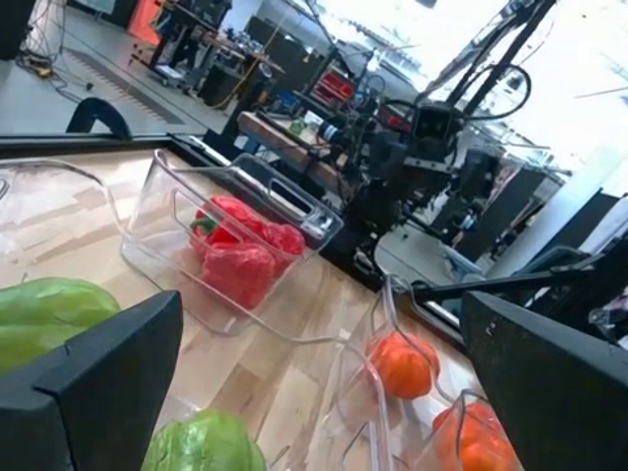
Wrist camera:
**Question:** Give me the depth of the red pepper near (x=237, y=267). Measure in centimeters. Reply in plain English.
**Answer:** The red pepper near (x=237, y=267) lies at roughly 41.9 cm from the camera.

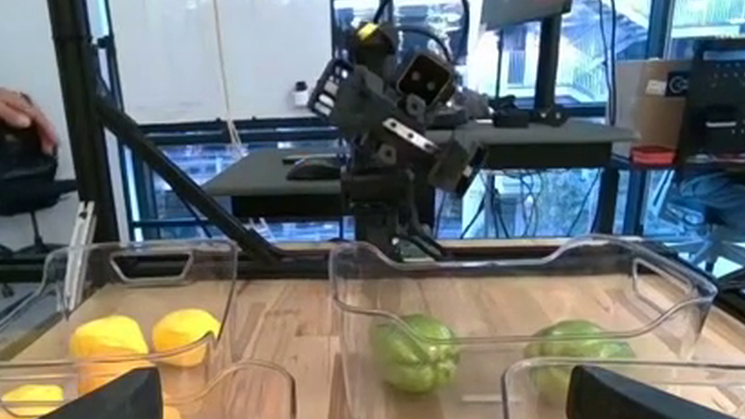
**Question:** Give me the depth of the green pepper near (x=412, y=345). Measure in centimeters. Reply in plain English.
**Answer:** The green pepper near (x=412, y=345) lies at roughly 44.9 cm from the camera.

